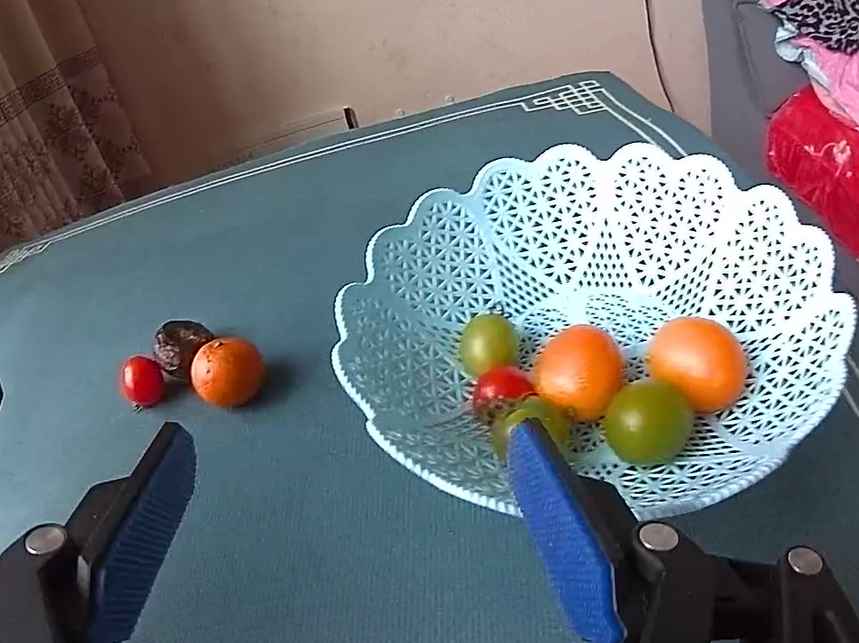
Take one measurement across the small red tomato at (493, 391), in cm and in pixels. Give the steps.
True size ≈ 2.5 cm
Edge pixels: (472, 405), (524, 373)
Apparent size = √((524 - 472)² + (405 - 373)²) = 61 px
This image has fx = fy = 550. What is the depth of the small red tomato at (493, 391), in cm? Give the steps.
Distance = focal length · true size / apparent size = 550 · 2.5 / 61 = 22.5 cm
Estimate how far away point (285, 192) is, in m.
0.490
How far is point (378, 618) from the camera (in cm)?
17.9
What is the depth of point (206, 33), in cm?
132.1
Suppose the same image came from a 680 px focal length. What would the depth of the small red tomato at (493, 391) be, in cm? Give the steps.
Distance = focal length · true size / apparent size = 680 · 2.5 / 61 = 27.9 cm
